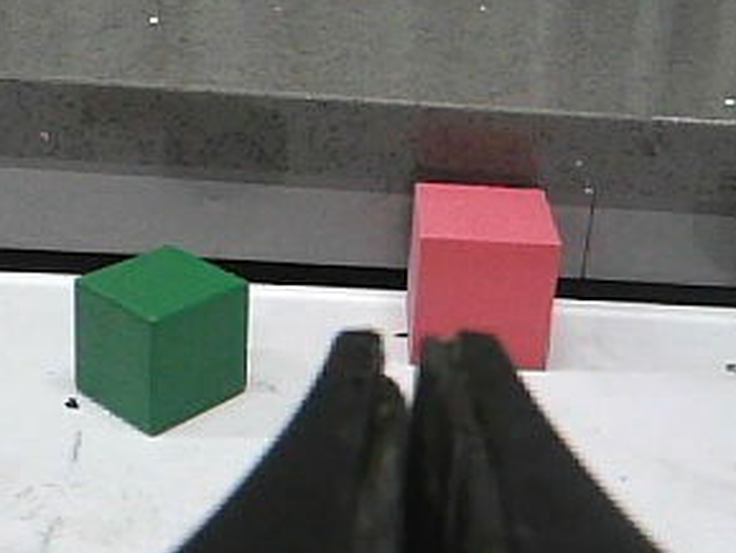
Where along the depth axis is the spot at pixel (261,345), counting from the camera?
Depth: 546mm.
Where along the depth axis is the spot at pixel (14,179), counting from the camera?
Depth: 587mm.
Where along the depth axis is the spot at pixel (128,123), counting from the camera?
Depth: 568mm.
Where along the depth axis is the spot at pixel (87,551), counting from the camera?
Depth: 422mm.
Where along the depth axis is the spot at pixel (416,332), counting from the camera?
Depth: 534mm.
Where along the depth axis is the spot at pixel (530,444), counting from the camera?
Depth: 98mm.
